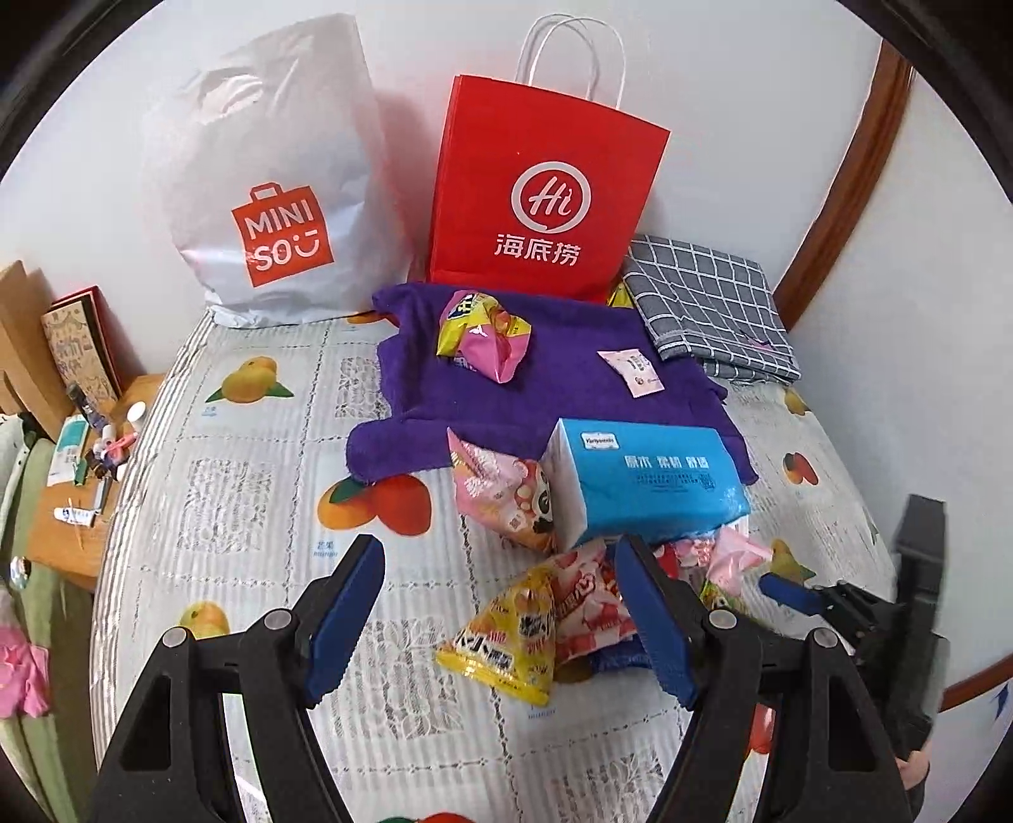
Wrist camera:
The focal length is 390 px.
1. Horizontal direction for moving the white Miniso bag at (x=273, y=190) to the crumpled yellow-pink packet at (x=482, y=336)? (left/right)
Right.
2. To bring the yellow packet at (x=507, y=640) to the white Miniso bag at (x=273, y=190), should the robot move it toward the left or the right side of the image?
Left.
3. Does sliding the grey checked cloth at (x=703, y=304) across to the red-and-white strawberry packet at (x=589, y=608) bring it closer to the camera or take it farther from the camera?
Closer.
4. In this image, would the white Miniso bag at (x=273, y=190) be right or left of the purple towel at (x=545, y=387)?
Left.
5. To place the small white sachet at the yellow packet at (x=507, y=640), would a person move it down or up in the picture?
Down.
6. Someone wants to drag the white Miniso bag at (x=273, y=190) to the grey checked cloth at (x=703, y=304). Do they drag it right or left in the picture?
Right.
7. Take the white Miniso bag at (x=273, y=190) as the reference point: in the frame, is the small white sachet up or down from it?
Down.
